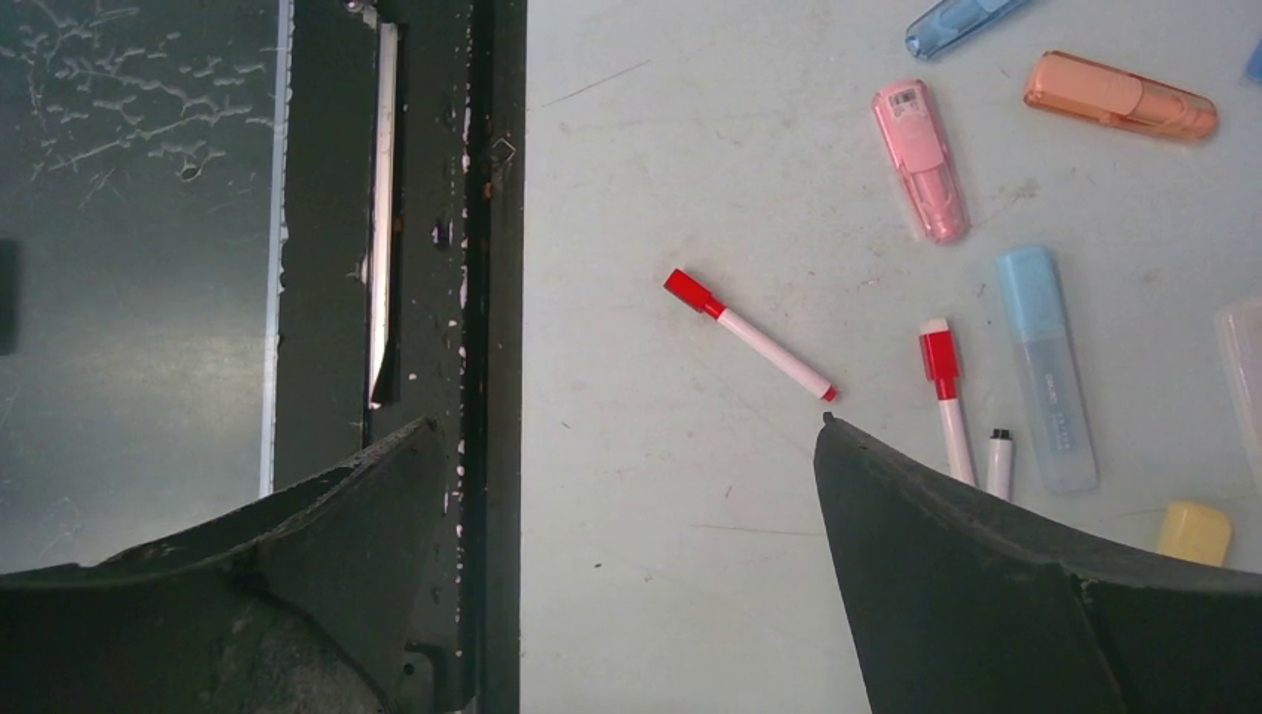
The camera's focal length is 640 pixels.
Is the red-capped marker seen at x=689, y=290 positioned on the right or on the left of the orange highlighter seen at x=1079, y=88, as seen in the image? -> left
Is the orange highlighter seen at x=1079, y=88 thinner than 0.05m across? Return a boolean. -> true
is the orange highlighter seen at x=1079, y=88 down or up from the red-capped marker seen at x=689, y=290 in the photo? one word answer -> up
